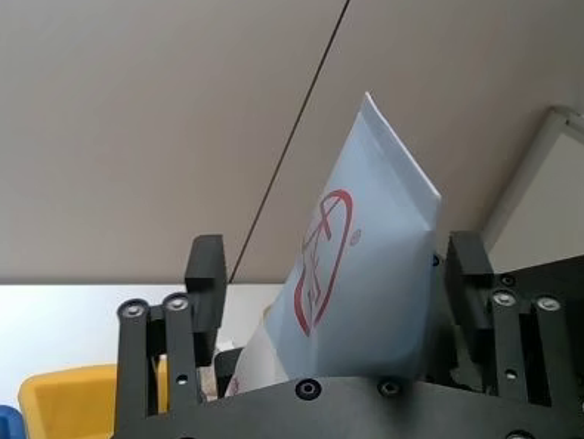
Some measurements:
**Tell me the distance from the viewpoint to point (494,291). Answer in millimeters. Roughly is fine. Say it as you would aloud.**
One hundred fifty-four millimetres.

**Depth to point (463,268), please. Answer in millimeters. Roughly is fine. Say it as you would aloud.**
One hundred sixty-four millimetres.

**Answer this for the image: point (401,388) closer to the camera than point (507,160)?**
Yes.

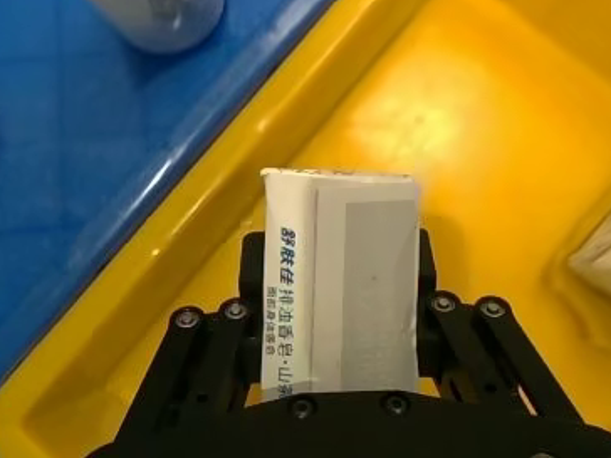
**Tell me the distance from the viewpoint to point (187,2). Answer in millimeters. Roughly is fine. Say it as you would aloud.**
Two hundred thirteen millimetres.

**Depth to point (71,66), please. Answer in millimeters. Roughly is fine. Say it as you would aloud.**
Two hundred sixty-one millimetres.

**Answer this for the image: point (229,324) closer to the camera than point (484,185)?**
Yes.

